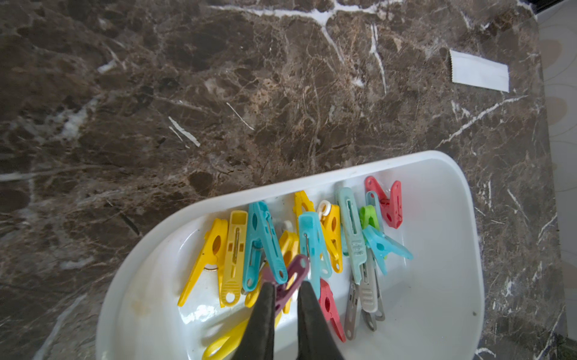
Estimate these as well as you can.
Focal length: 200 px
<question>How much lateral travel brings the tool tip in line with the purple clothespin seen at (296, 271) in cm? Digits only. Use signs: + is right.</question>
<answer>0.7</answer>
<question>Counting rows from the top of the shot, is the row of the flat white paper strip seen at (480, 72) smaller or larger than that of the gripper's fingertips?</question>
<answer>smaller</answer>
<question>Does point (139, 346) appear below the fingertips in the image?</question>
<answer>yes</answer>
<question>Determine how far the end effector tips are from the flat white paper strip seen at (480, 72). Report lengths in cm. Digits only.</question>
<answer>39.7</answer>
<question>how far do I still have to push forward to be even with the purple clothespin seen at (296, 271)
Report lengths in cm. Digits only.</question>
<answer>2.8</answer>
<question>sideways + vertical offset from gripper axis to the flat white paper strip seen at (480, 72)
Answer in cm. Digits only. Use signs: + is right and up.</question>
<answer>[28.3, 8.8]</answer>
